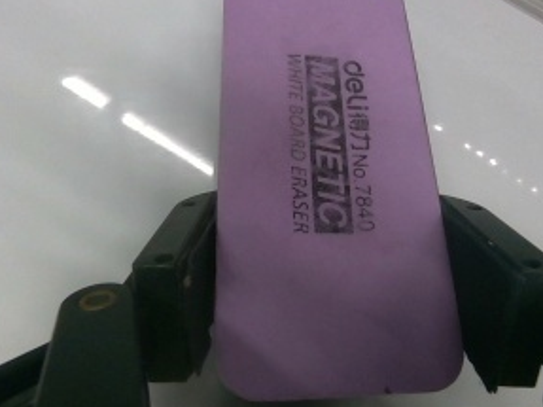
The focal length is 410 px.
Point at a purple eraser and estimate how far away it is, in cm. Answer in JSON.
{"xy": [337, 328], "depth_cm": 7.6}
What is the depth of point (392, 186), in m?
0.084
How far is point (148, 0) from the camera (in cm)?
13.5
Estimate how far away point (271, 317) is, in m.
0.075
